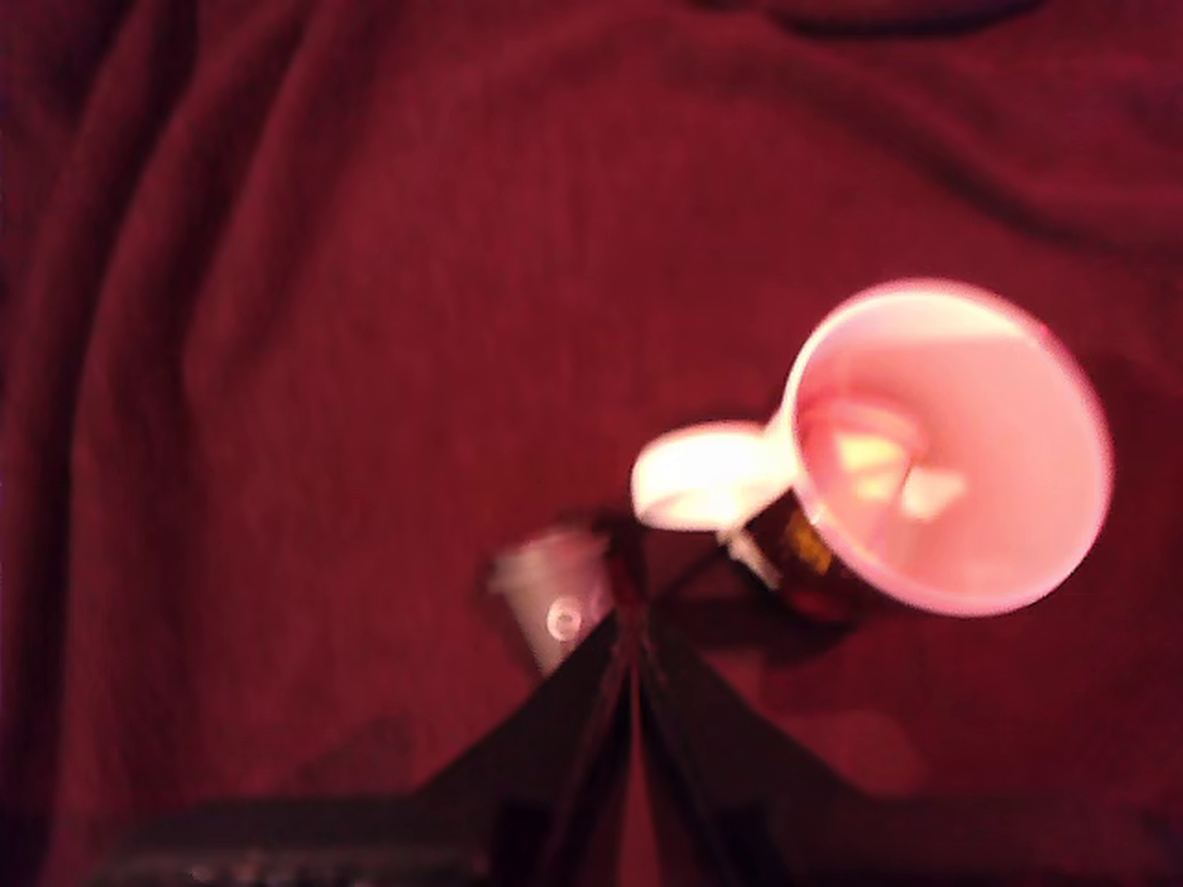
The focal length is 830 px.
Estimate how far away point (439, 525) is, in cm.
25.1
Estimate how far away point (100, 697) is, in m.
0.219
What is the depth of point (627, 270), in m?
0.289
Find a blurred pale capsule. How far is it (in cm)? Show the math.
Location: (553, 592)
Edges: (516, 618), (604, 564)
Span in pixels = √((604 - 516)² + (618 - 564)²) = 103 px
Physical span ≈ 2.9 cm
Distance = focal length · physical span / span in pixels = 830 · 2.9 / 103 = 23.4 cm
